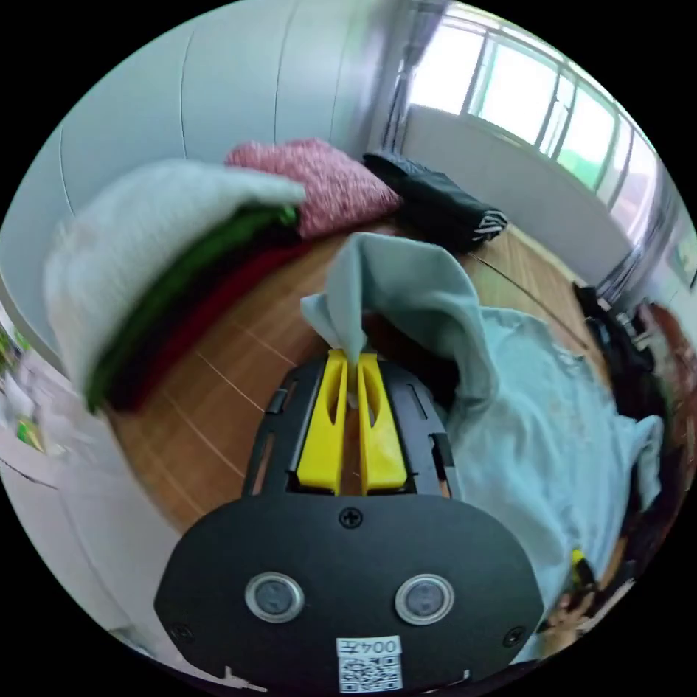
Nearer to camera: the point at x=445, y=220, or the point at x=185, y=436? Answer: the point at x=185, y=436
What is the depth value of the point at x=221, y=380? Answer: approx. 25.8 centimeters
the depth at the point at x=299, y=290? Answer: approx. 36.0 centimeters
